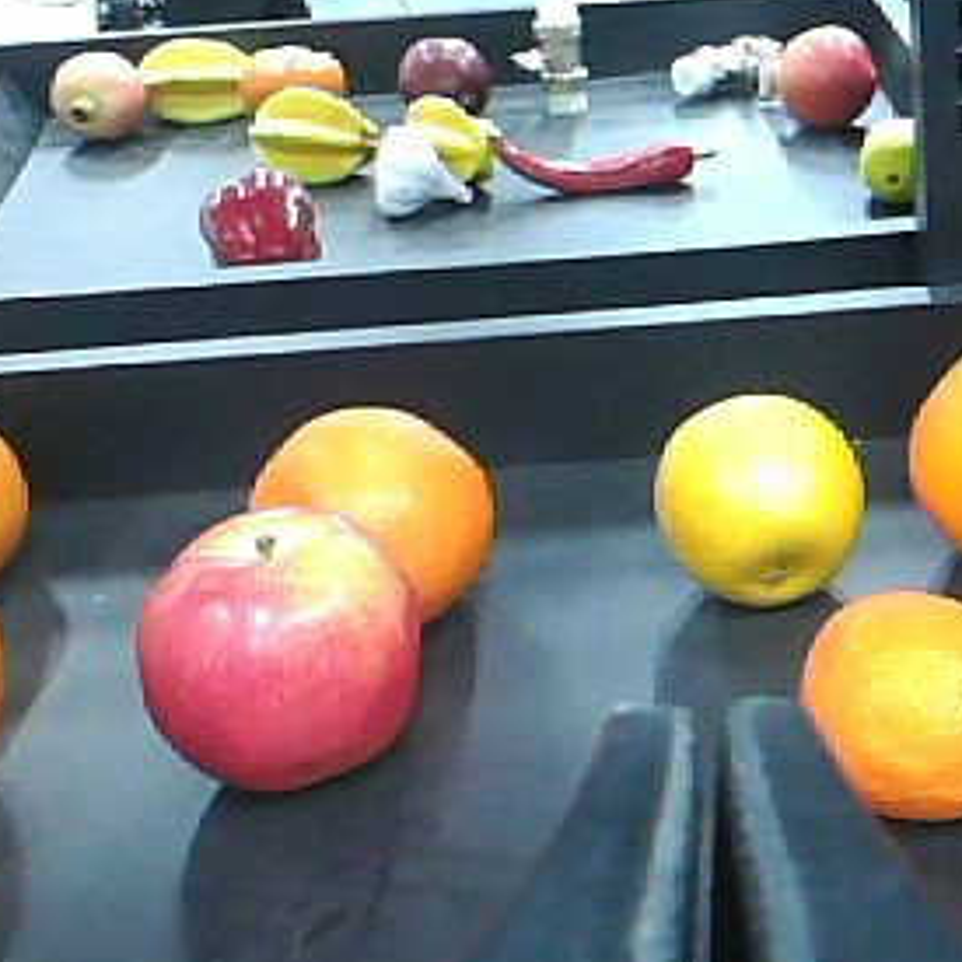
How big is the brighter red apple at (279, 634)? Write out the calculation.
Physical span: about 9.7 cm
Endpoints: (279, 508), (279, 788)
Span in the image = 788 - 508 = 280 px
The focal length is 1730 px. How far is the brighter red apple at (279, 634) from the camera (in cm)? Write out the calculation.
Distance = focal length * physical span / span in the image = 1730 * 9.7 / 280 = 59.9 cm
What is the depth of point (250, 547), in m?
0.595
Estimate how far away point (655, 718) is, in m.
0.112
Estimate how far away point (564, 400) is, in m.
0.833
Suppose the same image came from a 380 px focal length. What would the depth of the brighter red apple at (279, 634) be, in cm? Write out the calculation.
Distance = focal length * physical span / span in the image = 380 * 9.7 / 280 = 13.2 cm
